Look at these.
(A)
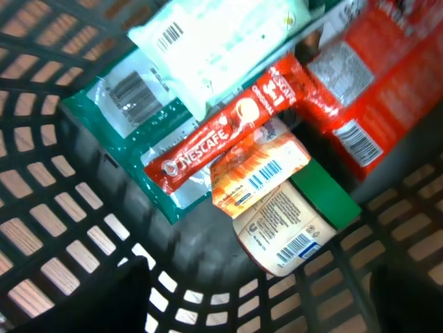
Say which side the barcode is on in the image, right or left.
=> Right.
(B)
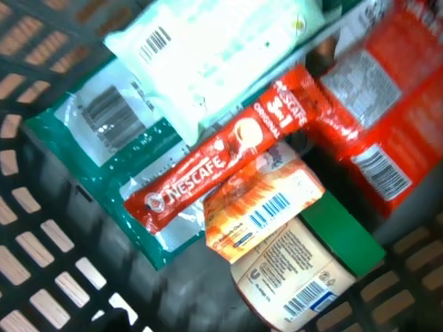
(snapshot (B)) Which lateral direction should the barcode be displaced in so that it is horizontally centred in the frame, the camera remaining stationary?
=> Left.
